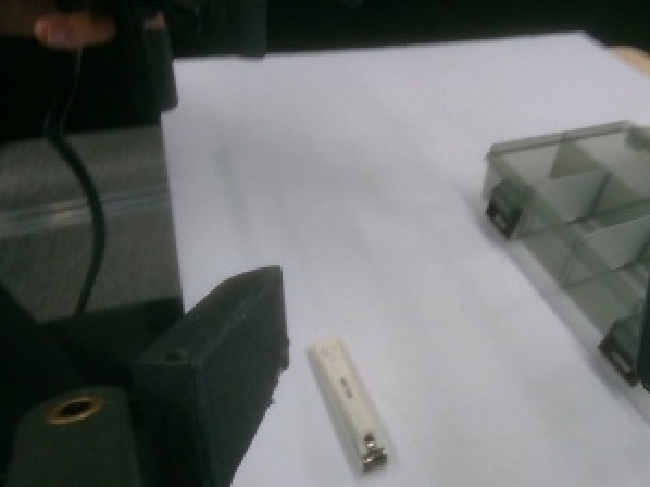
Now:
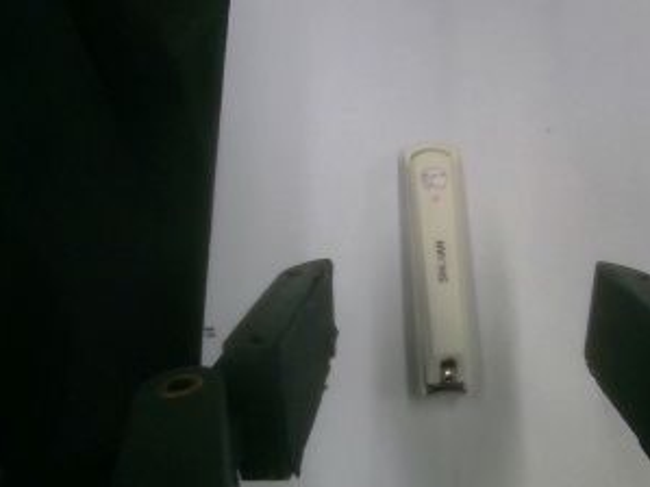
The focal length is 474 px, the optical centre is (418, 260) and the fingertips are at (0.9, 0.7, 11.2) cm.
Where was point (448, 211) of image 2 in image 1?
[342, 362]
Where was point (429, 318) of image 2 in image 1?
[348, 416]
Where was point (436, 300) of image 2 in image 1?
[349, 406]
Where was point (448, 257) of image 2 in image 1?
[350, 385]
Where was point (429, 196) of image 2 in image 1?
[328, 360]
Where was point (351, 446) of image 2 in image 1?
out of view
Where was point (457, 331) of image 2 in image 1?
[369, 420]
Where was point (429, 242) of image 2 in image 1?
[335, 380]
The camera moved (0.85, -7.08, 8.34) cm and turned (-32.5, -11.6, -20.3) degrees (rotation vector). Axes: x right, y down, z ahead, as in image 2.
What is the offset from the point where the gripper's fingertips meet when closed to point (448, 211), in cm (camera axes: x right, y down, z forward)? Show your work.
Same point in image 1: (342, 362)
Lens distortion: small
Corrected for the turn = (342, 362) rotated by (32.5, 11.6, 20.3) degrees = (456, 72)
Shift in y = 72 - 211 = -139 px
Pixels from centre = 72 - 260 = -188 px
Depth = (focal length * move down - pixels from centre * move ahead) / shift = (474 * (-7.08) - (-188) * 8.34) / (-139) = (-3355.92 - (-1567.92)) / (-139) = -1788 / (-139) = 12.9 cm
Right of the camera = (x - centre x) * depth / focal length = (448 - 418) * 12.9 / 474 = 0.8 cm
Down from the camera = (y - centre y) * depth / focal length = (211 - 260) * 12.9 / 474 = -1.3 cm
Offset = (right, down, depth) - fingertips = (0.8, -1.3, 12.9) - (0.9, 0.7, 11.2) = (-0.1, -2.0, 1.7) cm
Between the fingers? no
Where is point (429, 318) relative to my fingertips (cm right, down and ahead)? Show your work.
Same point in image 1: (348, 416)
Lens distortion: small
Corrected for the turn = (348, 416) rotated by (32.5, 11.6, 20.3) degrees = (445, 128)
Shift in y = 128 - 318 = -190 px
Pixels from centre = 128 - 260 = -132 px
Depth = (focal length * move down - pixels from centre * move ahead) / shift = (474 * (-7.08) - (-132) * 8.34) / (-190) = (-3355.92 - (-1100.88)) / (-190) = -2255.04 / (-190) = 11.9 cm
Right of the camera = (x - centre x) * depth / focal length = (429 - 418) * 11.9 / 474 = 0.3 cm
Down from the camera = (y - centre y) * depth / focal length = (318 - 260) * 11.9 / 474 = 1.5 cm
Offset = (right, down, depth) - fingertips = (0.3, 1.5, 11.9) - (0.9, 0.7, 11.2) = (-0.6, 0.8, 0.7) cm
Between the fingers? yes
